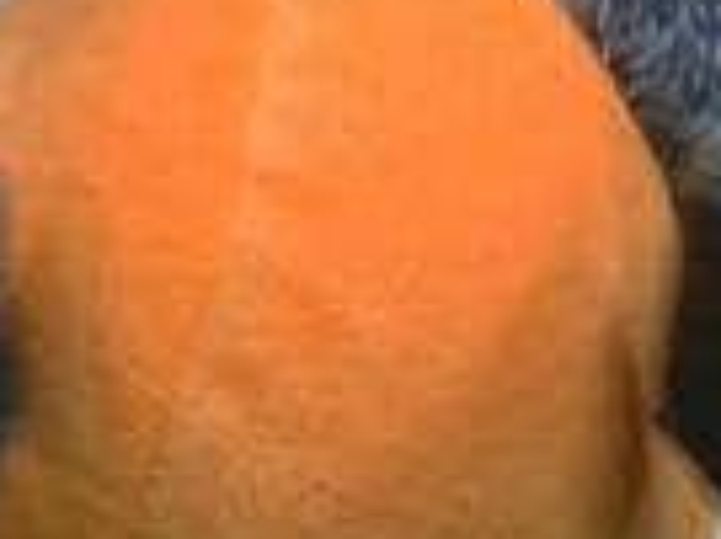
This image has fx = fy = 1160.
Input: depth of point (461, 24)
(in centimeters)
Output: 9.4 centimeters
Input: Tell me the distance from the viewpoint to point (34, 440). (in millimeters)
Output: 84 millimeters
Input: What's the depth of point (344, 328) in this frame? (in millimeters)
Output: 84 millimeters
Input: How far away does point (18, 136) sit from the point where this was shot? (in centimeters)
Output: 9.5 centimeters
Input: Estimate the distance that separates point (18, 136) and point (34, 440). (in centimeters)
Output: 2.7 centimeters
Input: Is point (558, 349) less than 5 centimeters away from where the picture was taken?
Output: Nope
